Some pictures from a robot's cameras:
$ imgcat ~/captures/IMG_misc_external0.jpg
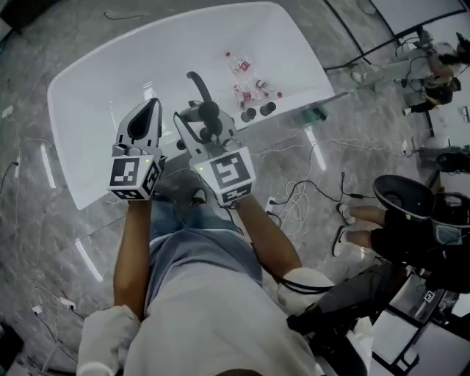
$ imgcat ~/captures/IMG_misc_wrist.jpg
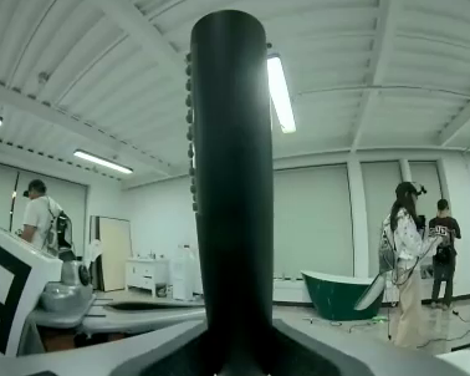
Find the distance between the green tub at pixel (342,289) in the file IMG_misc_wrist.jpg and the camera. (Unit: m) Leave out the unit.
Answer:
2.46
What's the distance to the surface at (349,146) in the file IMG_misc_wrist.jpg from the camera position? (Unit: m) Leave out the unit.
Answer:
3.57
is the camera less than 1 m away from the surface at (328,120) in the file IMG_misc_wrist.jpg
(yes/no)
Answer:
no
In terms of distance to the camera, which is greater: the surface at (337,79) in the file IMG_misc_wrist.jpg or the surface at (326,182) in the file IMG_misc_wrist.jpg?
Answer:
surface at (326,182) in the file IMG_misc_wrist.jpg
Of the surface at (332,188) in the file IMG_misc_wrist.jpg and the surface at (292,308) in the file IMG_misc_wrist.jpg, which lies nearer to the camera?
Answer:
surface at (292,308) in the file IMG_misc_wrist.jpg
